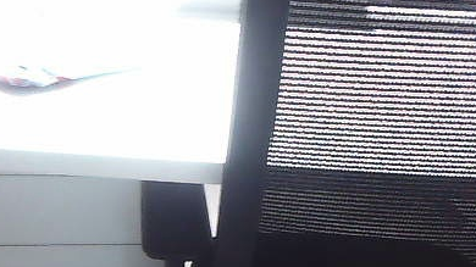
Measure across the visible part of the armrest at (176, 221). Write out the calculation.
Actual size ≈ 7.6 cm
Opposite edges: (142, 221), (208, 221)
Size in pixels = 208 − 142 = 66 px
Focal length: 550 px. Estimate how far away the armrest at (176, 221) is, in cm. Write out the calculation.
Depth = focal length × actual size / size in pixels = 550 × 7.6 / 66 = 63.3 cm
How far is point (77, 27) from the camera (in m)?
0.718
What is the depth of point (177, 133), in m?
0.580
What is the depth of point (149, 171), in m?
0.536
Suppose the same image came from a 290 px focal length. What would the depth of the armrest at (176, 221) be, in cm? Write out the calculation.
Depth = focal length × actual size / size in pixels = 290 × 7.6 / 66 = 33.4 cm
